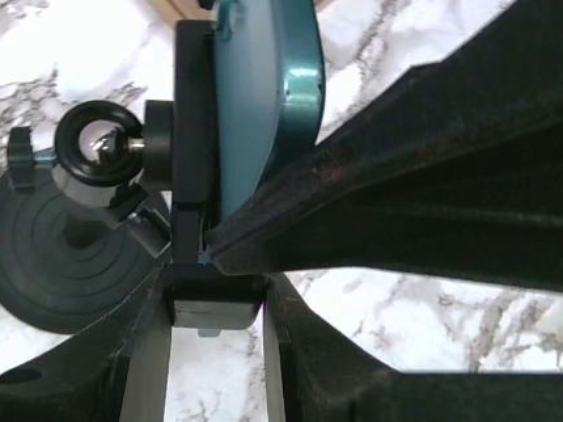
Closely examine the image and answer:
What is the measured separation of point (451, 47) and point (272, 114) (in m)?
0.40

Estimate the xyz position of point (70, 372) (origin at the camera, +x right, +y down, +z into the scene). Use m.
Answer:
(-0.031, 0.024, 0.073)

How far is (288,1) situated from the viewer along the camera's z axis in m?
0.08

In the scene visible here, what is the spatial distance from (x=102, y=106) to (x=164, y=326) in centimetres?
7.0

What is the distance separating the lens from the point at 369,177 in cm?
7.5

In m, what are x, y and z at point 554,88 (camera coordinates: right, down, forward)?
(0.028, -0.012, 0.054)

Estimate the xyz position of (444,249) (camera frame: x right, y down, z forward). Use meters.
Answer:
(0.031, 0.007, 0.099)

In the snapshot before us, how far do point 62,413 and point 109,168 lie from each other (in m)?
0.11

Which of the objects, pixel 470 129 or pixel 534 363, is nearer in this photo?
pixel 470 129

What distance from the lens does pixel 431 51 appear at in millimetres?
426

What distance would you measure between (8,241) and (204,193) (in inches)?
7.58

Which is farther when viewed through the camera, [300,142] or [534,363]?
[534,363]

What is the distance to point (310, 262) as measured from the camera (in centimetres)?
10.4

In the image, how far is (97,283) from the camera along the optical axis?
28.9cm

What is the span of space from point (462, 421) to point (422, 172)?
0.05 meters

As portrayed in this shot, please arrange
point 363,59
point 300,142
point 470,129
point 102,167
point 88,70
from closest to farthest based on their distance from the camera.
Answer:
point 470,129
point 300,142
point 102,167
point 88,70
point 363,59

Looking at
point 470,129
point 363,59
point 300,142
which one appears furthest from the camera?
point 363,59

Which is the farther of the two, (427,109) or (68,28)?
(68,28)

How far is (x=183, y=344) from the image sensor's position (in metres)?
0.31

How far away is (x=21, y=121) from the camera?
0.30 metres

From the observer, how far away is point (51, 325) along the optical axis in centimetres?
27.7

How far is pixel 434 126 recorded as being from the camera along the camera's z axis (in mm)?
66

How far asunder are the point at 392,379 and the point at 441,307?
14.70 inches
